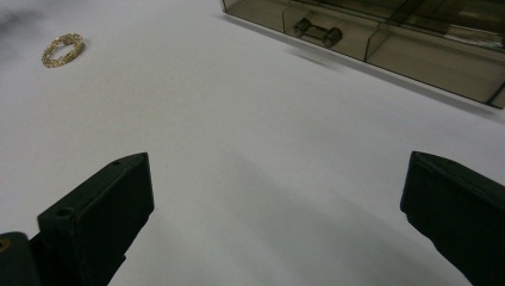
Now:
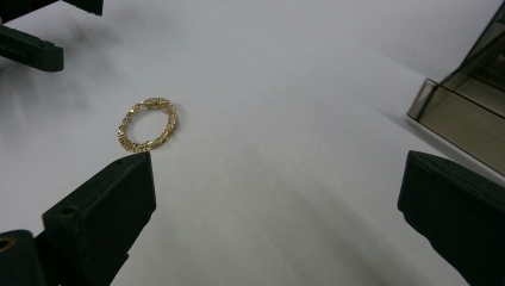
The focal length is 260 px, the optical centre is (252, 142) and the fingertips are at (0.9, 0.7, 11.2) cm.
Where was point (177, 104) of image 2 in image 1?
[84, 37]
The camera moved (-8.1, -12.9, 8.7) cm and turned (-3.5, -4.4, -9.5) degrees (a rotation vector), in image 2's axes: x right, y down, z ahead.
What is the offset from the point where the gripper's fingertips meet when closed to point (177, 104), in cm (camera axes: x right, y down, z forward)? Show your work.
Match in image 1: (84, 37)
Lens distortion: small
Without the rotation = (84, 37) rotated by (3.5, 4.4, 9.5) degrees = (127, -2)
Disparity in y = -2 - 104 = -106 px
Pixels from centre = -2 - 142 = -144 px
Depth = (focal length * move down - pixels from centre * move ahead) / disparity = (260 * (-12.9) - (-144) * 8.7) / (-106) = (-3354 - (-1252.8)) / (-106) = -2101.2 / (-106) = 19.8 cm
Right of the camera = (x - centre x) * depth / focal length = (177 - 252) * 19.8 / 260 = -5.7 cm
Down from the camera = (y - centre y) * depth / focal length = (104 - 142) * 19.8 / 260 = -2.9 cm
From the fingertips = (right, down, depth) - fingertips = (-5.7, -2.9, 19.8) - (0.9, 0.7, 11.2) = (-6.6, -3.6, 8.6) cm
Between the fingers? no
